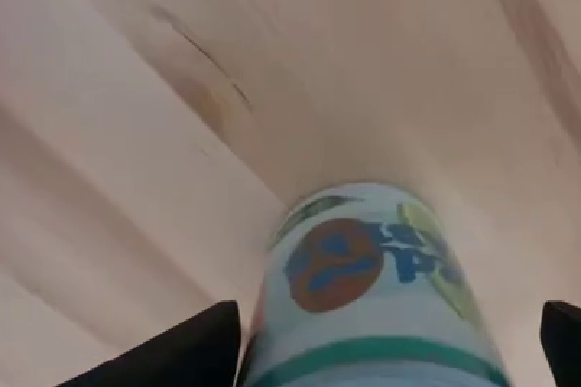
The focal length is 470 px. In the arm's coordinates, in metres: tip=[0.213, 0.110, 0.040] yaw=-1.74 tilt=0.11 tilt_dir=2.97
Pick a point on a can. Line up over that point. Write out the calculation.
Can: at (364, 366)
Going straight down, the gripper lands at: (399, 317)
Gap right in the image ~ -0.009 m
Gap up in the image ~ 0.015 m (measured in the arm's xy plane; from this camera angle, the point appears below the landing spot)
Image right, in the arm's axes = (cos(yaw), sin(yaw)) = (cos(-1.74), sin(-1.74)) = (-0.168, -0.986)
Image up, in the arm's axes = (-sin(yaw), cos(yaw)) = (0.986, -0.168)
Move = gap right * image right + gap up * image up = -0.009 * (-0.168, -0.986) + 0.015 * (0.986, -0.168) = (0.016, 0.006) m
Target = tip + move = (0.213, 0.110) + (0.016, 0.006) = (0.229, 0.116) m
Length of the move = sqrt(0.016**2 + 0.006**2) = 0.017 m
Already lined up (within 0.02 m)? 0.017 < 0.02, so yes
